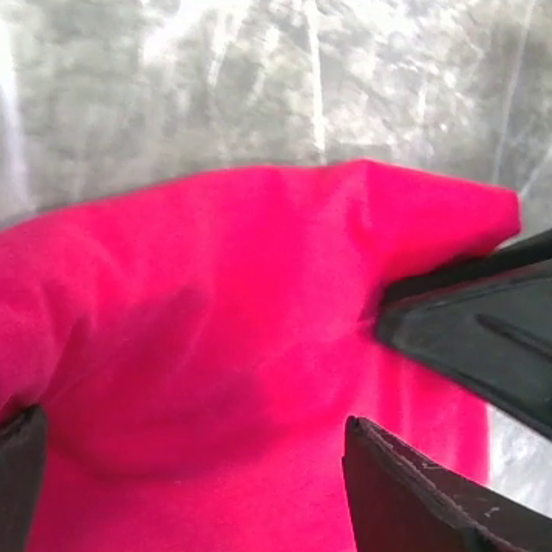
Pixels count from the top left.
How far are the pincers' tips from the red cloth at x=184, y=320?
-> 0.03 meters
